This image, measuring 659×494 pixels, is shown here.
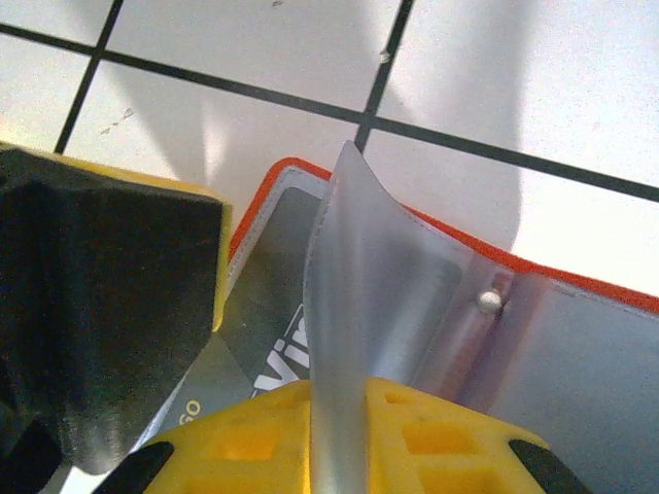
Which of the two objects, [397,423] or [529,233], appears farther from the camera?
[529,233]

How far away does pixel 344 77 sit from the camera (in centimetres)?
12.7

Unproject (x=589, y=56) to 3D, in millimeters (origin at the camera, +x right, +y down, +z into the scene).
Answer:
(75, -56, 116)

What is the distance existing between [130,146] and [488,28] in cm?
12.0

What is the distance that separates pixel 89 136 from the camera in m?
0.138

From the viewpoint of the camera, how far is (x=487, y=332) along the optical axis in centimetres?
11.4

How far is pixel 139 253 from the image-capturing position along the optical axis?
0.209ft

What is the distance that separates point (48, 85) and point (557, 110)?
0.554 feet

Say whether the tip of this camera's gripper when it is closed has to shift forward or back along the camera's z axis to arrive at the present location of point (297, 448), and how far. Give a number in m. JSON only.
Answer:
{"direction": "back", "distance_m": 0.029}

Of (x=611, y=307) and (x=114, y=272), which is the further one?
(x=611, y=307)

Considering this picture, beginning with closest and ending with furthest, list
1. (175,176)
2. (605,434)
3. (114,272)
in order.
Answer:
1. (114,272)
2. (605,434)
3. (175,176)

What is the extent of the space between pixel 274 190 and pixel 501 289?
0.238 ft

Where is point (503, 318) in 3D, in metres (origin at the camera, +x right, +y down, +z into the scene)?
(0.049, 0.019, 0.113)

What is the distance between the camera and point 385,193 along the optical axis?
120 mm

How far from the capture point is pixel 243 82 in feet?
0.432

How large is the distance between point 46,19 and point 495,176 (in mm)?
167

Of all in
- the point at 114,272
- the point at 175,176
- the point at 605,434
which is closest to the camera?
the point at 114,272

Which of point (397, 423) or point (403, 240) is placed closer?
point (397, 423)

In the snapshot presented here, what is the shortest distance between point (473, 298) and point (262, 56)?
10.1 cm

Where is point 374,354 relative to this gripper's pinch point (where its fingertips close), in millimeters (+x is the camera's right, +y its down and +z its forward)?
(11, -4, 25)

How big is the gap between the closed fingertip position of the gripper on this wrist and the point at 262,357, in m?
0.034

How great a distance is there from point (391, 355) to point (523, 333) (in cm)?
3.7

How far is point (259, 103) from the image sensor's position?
0.130 metres

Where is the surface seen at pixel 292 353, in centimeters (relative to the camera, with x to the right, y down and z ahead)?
(-1.1, 3.0, 11.8)

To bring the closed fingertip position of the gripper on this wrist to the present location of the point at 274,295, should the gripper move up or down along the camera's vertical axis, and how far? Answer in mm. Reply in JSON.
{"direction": "up", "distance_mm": 21}

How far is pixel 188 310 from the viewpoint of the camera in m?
0.084

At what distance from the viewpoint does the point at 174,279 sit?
75 millimetres
